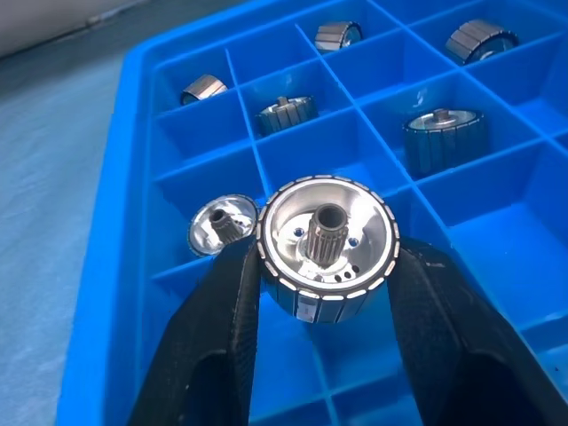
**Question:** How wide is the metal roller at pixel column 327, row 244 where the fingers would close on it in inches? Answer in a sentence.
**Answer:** Edge to edge, the metal roller at pixel column 327, row 244 spans 1.5 in.

